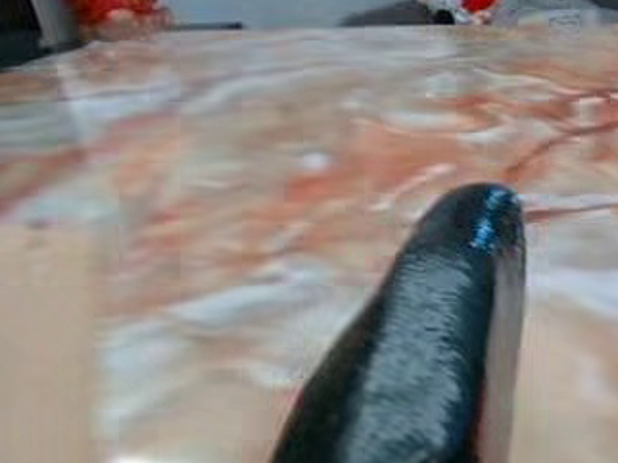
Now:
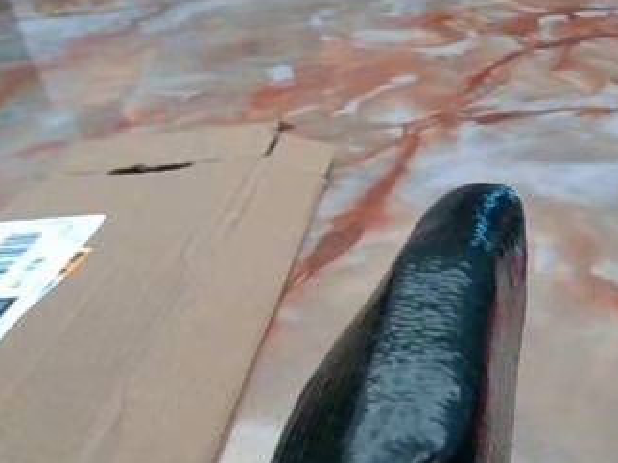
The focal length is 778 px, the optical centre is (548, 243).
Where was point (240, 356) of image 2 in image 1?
out of view
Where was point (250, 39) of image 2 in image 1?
[286, 123]
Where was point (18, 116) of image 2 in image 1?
[55, 208]
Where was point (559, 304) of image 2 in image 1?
[608, 442]
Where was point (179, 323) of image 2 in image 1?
[209, 459]
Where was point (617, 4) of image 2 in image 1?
out of view
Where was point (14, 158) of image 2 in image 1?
[49, 257]
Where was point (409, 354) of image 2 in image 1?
on the gripper
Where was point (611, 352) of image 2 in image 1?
out of view
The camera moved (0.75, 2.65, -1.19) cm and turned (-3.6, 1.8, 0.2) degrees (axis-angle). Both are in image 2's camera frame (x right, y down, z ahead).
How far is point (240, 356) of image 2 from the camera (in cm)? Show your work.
Match in image 1: out of view, so can't triangulate
Estimated depth ≈ 24.1 cm
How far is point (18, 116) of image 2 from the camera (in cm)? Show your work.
Match in image 1: (55, 208)
Lens distortion: small
Corrected for the turn = (55, 208) rotated by (3.6, -1.8, -0.2) degrees = (17, 159)
Parallax in y = 159 - 116 = 43 px
Pixels from centre = 159 - 243 = -84 px
Depth = (focal length × move down - pixels from centre × move ahead) / parallax = (778 × 2.65 - (-84) × (-1.19)) / 43 = (2061.7 - 99.96) / 43 = 1961.74 / 43 = 45.6 cm
